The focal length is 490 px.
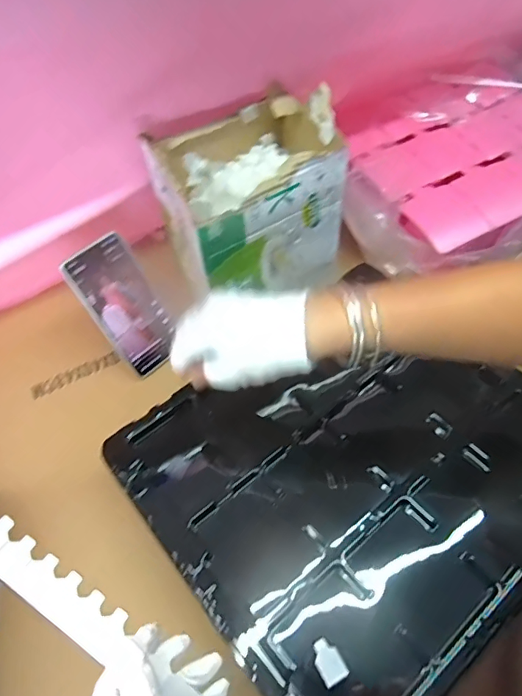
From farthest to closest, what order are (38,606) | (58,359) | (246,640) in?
(58,359) → (246,640) → (38,606)

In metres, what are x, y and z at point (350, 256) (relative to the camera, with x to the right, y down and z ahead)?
(0.123, -0.126, 0.664)

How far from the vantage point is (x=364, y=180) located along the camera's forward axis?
66.1 cm

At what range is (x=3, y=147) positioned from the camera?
0.534 m

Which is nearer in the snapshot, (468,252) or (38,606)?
(38,606)

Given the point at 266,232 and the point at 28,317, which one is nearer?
the point at 266,232

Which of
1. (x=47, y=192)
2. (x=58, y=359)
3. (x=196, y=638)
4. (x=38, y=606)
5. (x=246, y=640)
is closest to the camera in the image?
(x=38, y=606)

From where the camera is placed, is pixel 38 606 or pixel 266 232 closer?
pixel 38 606

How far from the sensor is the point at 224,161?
594 millimetres

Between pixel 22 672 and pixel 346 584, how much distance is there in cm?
31.9

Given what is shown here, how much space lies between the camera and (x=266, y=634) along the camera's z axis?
382 mm

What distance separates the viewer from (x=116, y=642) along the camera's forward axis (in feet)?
1.056

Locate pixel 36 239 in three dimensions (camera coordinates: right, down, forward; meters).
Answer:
(-0.283, -0.136, 0.611)

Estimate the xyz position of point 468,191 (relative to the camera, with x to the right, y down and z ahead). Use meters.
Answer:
(0.276, -0.209, 0.646)

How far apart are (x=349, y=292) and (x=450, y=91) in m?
0.588

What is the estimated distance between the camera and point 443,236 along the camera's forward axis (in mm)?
607

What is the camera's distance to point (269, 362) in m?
0.382

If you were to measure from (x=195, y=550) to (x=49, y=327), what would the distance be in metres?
0.397

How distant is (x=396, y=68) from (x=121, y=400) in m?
0.730

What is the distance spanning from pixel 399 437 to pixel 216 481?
0.245m

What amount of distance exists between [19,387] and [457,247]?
0.578 meters

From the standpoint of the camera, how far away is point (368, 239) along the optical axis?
0.664 meters

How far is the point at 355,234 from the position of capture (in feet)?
2.202
